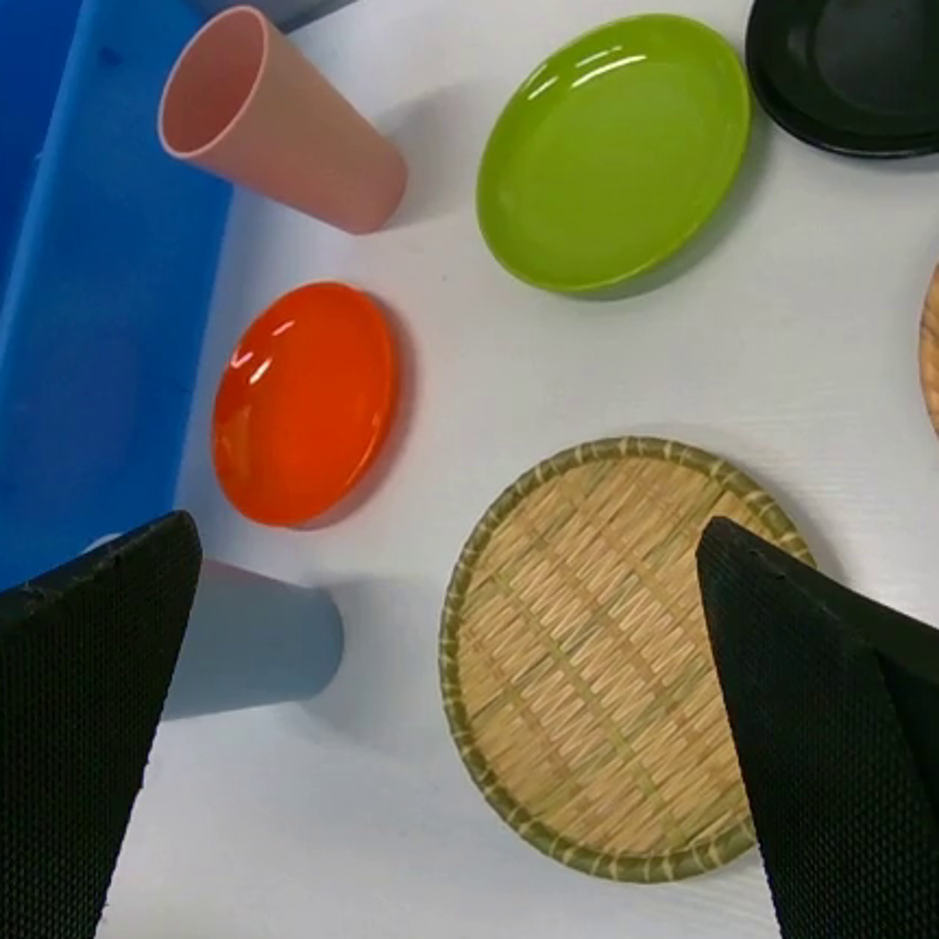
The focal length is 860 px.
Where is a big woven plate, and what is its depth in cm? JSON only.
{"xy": [578, 672], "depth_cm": 37.3}
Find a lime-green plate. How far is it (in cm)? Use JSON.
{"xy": [613, 157], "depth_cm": 43.5}
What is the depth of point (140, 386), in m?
0.552
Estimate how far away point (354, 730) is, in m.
0.446
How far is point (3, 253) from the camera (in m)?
0.797
